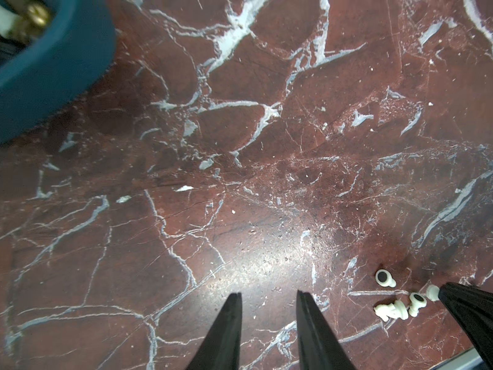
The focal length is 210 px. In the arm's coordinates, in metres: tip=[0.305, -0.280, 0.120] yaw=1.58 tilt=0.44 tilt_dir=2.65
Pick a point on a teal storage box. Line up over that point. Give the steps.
Teal storage box: pixel (27, 89)
Where the gripper would land: (244, 231)
Gap right in the picture ~ -0.124 m
Gap up in the picture ~ 0.099 m
Picture right, in the arm's axes = (cos(yaw), sin(yaw)) = (cos(1.58), sin(1.58)) = (-0.009, 1.000)
Picture up, in the arm's axes = (-sin(yaw), cos(yaw)) = (-1.000, -0.009)
Move = gap right * picture right + gap up * picture up = -0.124 * (-0.009, 1.000) + 0.099 * (-1.000, -0.009) = (-0.098, -0.125) m
Goal = tip + move = (0.305, -0.280) + (-0.098, -0.125) = (0.207, -0.405) m
Length of the move = sqrt((-0.098)**2 + (-0.125)**2) = 0.159 m
Lined up before the move (within 0.02 m)? 0.159 >= 0.02, so no
